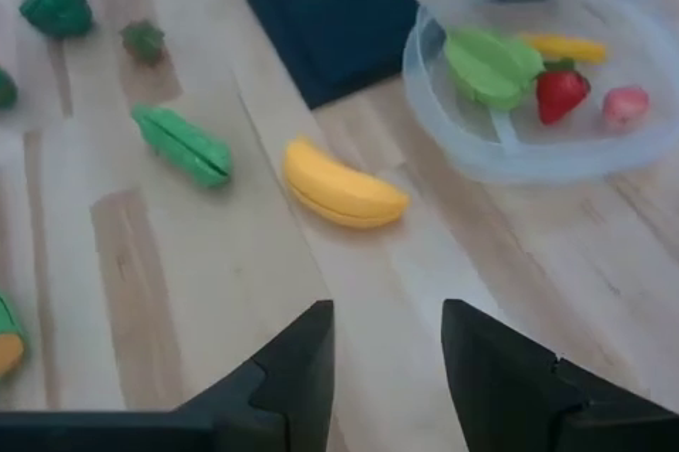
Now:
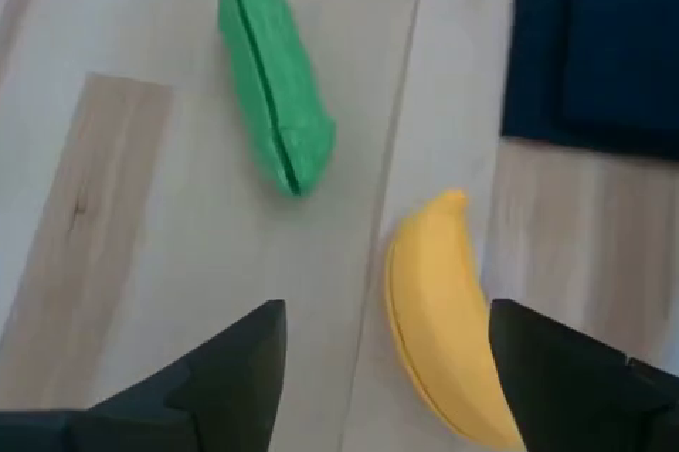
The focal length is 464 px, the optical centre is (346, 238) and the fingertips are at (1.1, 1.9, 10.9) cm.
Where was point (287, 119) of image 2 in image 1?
[203, 150]
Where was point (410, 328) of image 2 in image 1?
[321, 196]
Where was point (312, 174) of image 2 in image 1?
[227, 163]
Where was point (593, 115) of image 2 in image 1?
[343, 73]
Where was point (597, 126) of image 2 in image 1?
[349, 76]
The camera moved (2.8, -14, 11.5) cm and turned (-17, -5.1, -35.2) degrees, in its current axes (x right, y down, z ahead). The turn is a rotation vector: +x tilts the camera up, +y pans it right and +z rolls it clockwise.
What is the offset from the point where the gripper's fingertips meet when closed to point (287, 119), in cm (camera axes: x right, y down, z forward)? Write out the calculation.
Match in image 1: (203, 150)
Lens distortion: small
Corrected for the turn = (203, 150) rotated by (17, 5.1, 35.2) degrees = (358, -59)
Shift in y = -59 - 119 = -178 px
Pixels from centre = -59 - 238 = -297 px
Depth = (focal length * move down - pixels from centre * move ahead) / shift = (464 * (-14) - (-297) * 11.5) / (-178) = (-6496 - (-3415.5)) / (-178) = -3080.5 / (-178) = 17.3 cm
Right of the camera = (x - centre x) * depth / focal length = (287 - 346) * 17.3 / 464 = -2.2 cm
Down from the camera = (y - centre y) * depth / focal length = (119 - 238) * 17.3 / 464 = -4.4 cm
Offset = (right, down, depth) - fingertips = (-2.2, -4.4, 17.3) - (1.1, 1.9, 10.9) = (-3.3, -6.3, 6.4) cm
Between the fingers? no
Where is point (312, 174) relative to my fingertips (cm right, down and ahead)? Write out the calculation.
Match in image 1: (227, 163)
Lens distortion: small
Corrected for the turn = (227, 163) rotated by (17, 5.1, 35.2) degrees = (372, -30)
Shift in y = -30 - 174 = -204 px
Pixels from centre = -30 - 238 = -268 px
Depth = (focal length * move down - pixels from centre * move ahead) / shift = (464 * (-14) - (-268) * 11.5) / (-204) = (-6496 - (-3082)) / (-204) = -3414 / (-204) = 16.7 cm
Right of the camera = (x - centre x) * depth / focal length = (312 - 346) * 16.7 / 464 = -1.2 cm
Down from the camera = (y - centre y) * depth / focal length = (174 - 238) * 16.7 / 464 = -2.3 cm
Offset = (right, down, depth) - fingertips = (-1.2, -2.3, 16.7) - (1.1, 1.9, 10.9) = (-2.3, -4.2, 5.8) cm
Between the fingers? no
